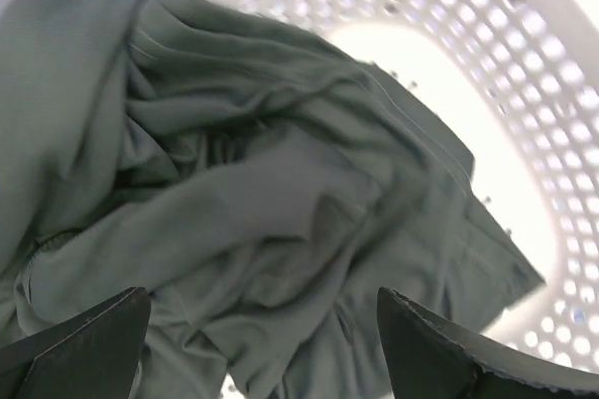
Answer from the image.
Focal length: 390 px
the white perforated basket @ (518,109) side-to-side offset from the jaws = 11.9 cm to the right.
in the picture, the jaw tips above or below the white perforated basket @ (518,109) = Below.
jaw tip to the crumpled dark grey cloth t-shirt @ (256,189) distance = 5.5 cm.
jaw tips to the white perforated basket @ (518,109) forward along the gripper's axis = 8.4 cm.
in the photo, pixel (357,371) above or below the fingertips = Below.
